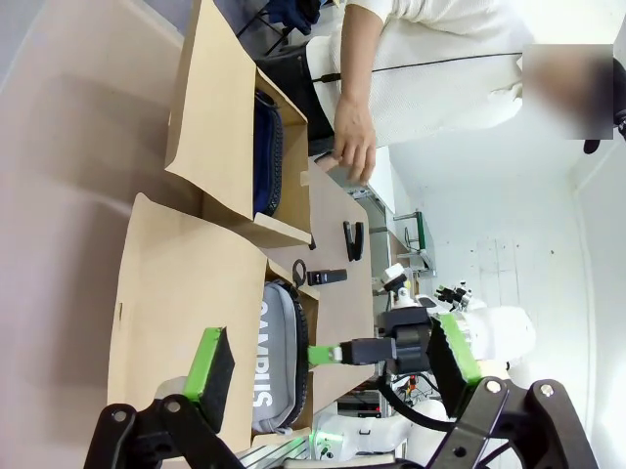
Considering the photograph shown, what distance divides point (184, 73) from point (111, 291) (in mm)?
230

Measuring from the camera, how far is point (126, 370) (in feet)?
0.83

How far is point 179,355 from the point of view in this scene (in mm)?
305

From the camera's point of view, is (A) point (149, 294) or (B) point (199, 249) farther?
(B) point (199, 249)

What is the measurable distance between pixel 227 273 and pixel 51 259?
191mm

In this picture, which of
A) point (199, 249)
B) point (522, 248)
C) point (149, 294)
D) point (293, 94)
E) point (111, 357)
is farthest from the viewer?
point (522, 248)

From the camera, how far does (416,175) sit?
3543 millimetres

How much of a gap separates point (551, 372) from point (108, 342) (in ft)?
11.83

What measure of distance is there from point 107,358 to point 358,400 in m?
2.36

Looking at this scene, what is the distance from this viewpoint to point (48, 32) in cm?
25.4

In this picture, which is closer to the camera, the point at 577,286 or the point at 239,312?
the point at 239,312

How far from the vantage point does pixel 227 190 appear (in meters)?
0.37

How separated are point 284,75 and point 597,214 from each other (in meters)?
3.35

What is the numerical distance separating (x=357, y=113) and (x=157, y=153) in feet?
1.27

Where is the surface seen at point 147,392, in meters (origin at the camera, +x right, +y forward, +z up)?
(-0.142, 0.263, -0.131)

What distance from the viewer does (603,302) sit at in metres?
2.49

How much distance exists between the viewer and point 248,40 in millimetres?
1939

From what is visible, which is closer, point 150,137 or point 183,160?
point 183,160

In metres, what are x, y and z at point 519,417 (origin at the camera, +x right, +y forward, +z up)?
(0.059, 0.080, -0.051)

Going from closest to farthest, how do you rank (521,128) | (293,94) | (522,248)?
(293,94)
(521,128)
(522,248)

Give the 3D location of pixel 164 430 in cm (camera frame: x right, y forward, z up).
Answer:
(-4.2, 8.4, -5.4)

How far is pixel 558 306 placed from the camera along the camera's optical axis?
282.2 cm

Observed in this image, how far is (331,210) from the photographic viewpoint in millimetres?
960
